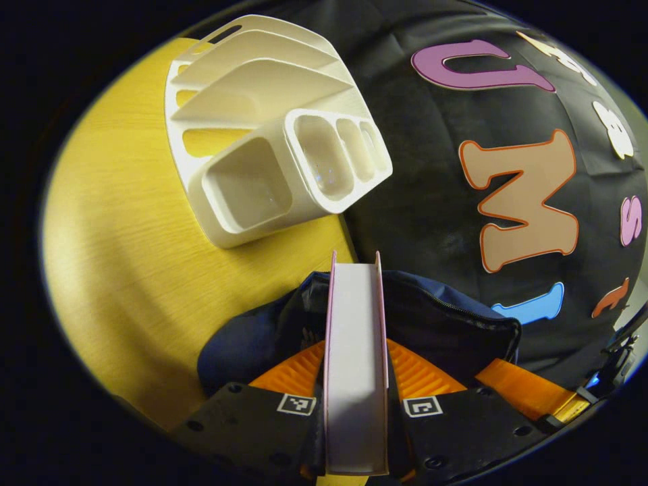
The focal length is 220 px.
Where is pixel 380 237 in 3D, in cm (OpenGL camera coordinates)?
(13.5, 1.4, -50.7)

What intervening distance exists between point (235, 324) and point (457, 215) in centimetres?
45.8

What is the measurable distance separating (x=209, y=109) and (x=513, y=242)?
0.642 m

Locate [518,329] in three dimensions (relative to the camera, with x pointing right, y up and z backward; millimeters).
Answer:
(148, -79, -104)

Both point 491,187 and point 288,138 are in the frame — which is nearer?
point 288,138

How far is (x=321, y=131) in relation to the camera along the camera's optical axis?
182 millimetres

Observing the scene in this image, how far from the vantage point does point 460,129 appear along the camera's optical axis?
316 mm

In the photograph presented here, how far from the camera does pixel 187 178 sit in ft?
0.591

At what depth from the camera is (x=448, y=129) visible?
329mm

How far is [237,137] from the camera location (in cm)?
25.9

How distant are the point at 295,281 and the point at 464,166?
1.320 feet

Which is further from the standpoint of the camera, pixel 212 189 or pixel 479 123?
pixel 479 123

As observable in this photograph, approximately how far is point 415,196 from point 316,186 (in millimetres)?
346

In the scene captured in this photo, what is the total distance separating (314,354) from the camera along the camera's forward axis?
114 mm

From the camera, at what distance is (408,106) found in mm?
352

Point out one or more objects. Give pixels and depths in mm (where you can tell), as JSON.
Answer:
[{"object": "yellow wooden table", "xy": [125, 256]}, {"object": "white bookshelf", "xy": [266, 128], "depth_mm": 134}, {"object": "pink-covered book", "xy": [354, 304], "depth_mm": 124}, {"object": "dark blue schoolbag", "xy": [448, 331]}]

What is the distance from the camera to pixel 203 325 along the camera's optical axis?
17.6 cm

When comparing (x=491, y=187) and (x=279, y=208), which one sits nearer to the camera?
(x=279, y=208)
